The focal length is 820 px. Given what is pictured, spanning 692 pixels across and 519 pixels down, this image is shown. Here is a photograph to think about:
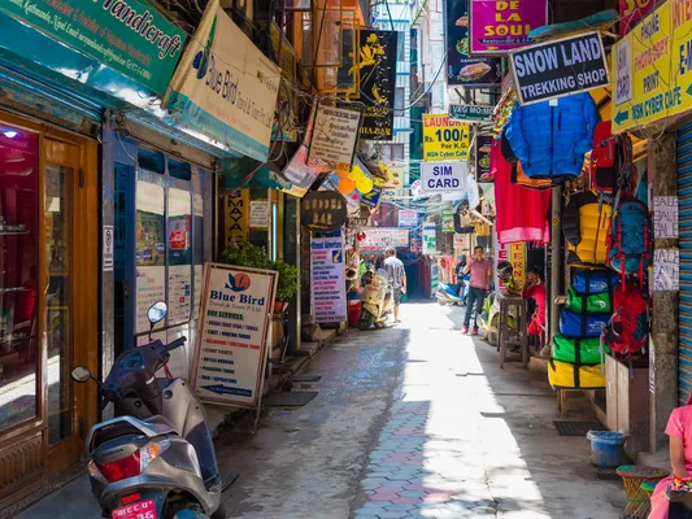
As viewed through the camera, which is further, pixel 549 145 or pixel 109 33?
pixel 549 145

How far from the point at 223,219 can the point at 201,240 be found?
1.02 m

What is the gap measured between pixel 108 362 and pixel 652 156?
5.34 m

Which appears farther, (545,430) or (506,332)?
(506,332)

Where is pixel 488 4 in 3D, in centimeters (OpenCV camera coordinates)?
(173, -310, 989)

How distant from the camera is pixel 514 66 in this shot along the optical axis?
743 cm

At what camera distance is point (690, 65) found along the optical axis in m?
5.62

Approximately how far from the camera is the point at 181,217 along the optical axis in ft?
32.7

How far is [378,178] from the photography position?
25.0 m

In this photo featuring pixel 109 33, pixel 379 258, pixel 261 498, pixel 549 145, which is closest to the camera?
pixel 109 33

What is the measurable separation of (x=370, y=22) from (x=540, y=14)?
53.9 ft

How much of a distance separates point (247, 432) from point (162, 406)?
166 inches

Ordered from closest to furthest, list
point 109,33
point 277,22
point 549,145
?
point 109,33 → point 549,145 → point 277,22

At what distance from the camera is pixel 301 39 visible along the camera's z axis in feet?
49.2

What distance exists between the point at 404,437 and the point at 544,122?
371 centimetres

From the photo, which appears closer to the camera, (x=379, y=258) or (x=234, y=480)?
(x=234, y=480)

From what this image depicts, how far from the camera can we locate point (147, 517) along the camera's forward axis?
402 cm

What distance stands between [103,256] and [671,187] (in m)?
5.19

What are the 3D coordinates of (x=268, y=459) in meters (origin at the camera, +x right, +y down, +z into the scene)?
(-0.78, 2.00, 8.14)

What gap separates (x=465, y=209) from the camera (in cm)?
2593

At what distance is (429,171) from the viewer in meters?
22.6

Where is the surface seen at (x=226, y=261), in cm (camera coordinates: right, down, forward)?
(-159, 3, 1086)

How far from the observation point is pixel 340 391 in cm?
1211
